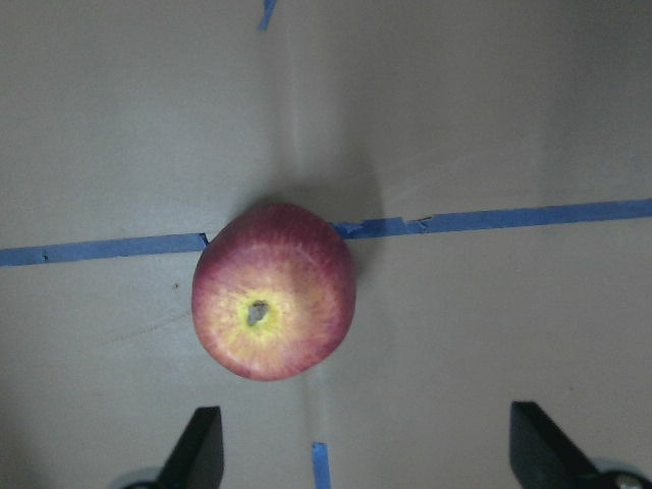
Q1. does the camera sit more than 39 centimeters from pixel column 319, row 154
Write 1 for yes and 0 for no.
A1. 0

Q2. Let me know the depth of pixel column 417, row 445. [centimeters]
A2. 29.3

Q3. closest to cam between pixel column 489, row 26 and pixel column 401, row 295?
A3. pixel column 489, row 26

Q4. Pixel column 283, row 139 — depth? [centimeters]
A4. 23.1

